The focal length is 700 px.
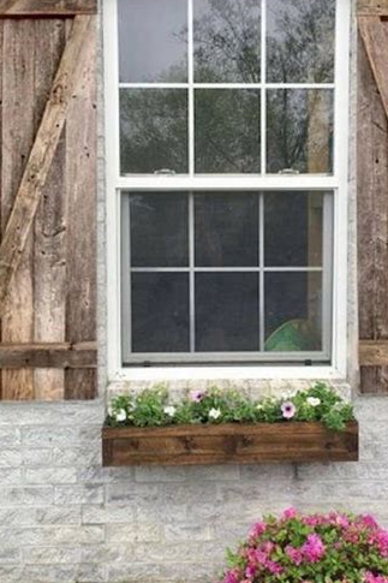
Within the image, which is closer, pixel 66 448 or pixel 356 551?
pixel 356 551

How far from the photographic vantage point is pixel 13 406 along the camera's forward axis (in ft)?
10.3

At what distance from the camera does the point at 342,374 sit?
3212 mm

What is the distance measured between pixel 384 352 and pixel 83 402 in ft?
4.42

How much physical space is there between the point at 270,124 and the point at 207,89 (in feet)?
1.08

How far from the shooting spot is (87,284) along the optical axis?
3017 millimetres

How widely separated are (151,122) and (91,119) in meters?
0.31

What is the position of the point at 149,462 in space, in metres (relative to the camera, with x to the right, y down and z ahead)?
(-0.19, 0.72, 3.01)

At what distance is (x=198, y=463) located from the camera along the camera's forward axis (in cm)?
301

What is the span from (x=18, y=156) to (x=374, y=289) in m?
1.64

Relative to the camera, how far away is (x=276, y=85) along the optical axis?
3118mm

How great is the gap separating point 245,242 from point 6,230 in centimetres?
106

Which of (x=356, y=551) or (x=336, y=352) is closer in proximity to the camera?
(x=356, y=551)

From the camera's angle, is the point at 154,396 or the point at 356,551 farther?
the point at 154,396

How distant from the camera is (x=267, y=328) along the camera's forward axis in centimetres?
327

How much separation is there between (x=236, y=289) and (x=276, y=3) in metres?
1.31

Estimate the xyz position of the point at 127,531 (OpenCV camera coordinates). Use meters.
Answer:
(-0.30, 1.08, 3.22)

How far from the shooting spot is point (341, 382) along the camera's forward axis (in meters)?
3.18

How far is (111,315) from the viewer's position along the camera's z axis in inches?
125

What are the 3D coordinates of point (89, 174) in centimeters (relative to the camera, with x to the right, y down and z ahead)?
(-45, -50, 297)

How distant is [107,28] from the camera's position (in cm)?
306
